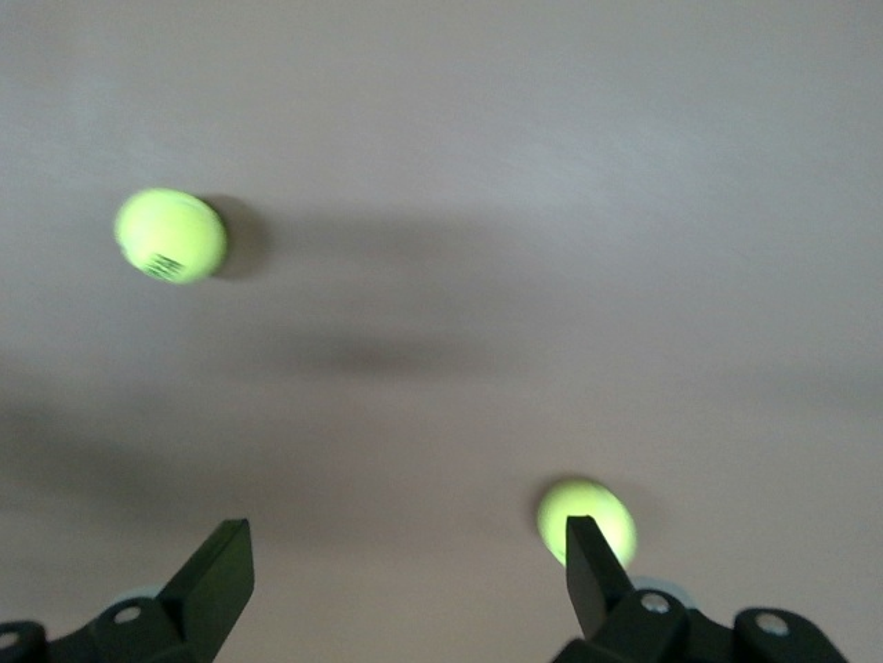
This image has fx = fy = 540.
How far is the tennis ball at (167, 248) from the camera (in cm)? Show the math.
Real size: about 6.5 cm
Endpoints: (161, 280), (180, 192)
Apparent size = sqrt((180 - 161)^2 + (280 - 192)^2) = 90 px
Depth = focal length * real size / apparent size = 540 * 6.5 / 90 = 39.0 cm
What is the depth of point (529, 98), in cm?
38.2
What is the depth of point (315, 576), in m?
0.490
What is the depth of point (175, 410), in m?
0.464
